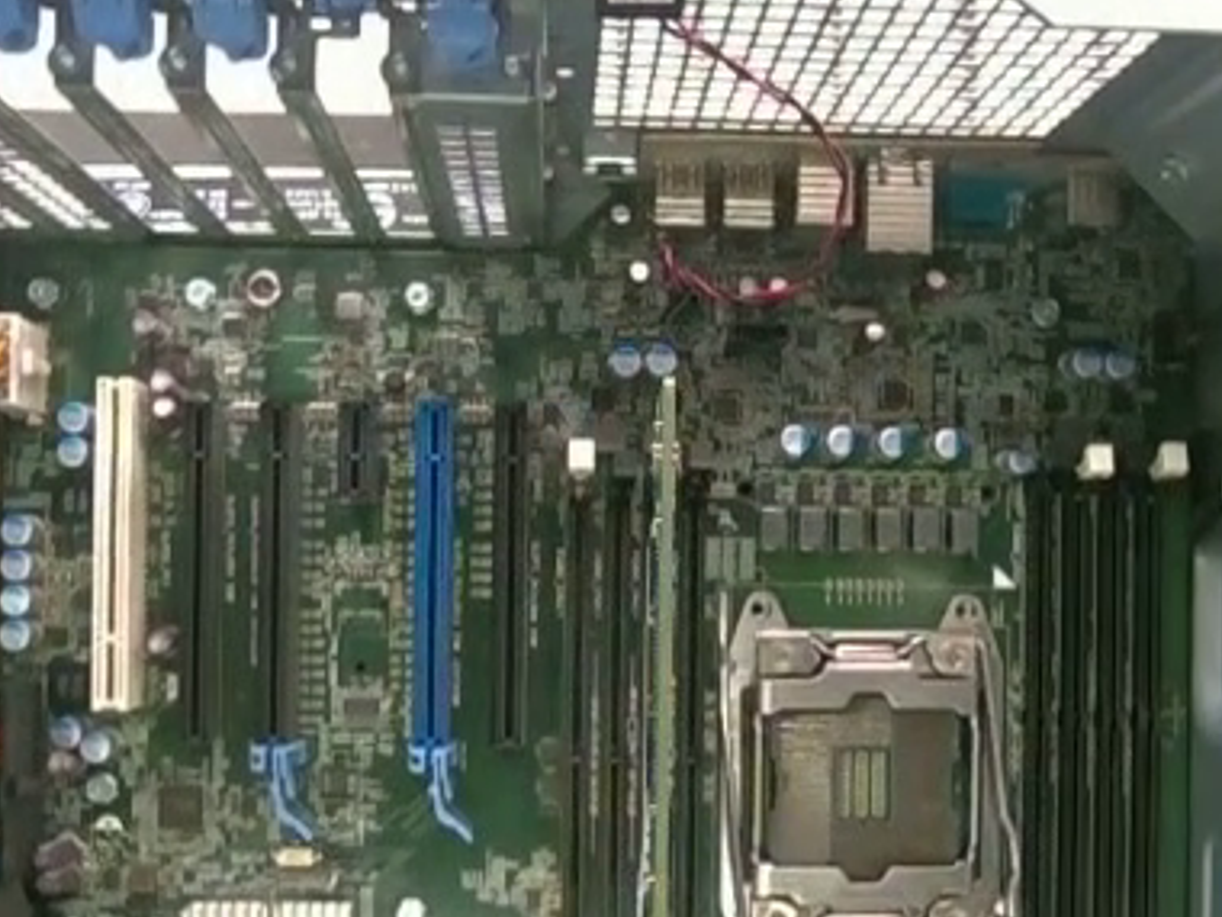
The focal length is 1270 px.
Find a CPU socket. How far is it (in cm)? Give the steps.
Location: (869, 831)
Opposite edges: (721, 783), (1001, 783)
Size in pixels = 1001 - 721 = 280 px
Real size ~ 7.6 cm
Depth = focal length * real size / size in pixels = 1270 * 7.6 / 280 = 34.5 cm
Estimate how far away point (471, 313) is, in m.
0.341
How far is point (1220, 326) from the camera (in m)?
0.329
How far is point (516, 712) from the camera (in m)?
0.334
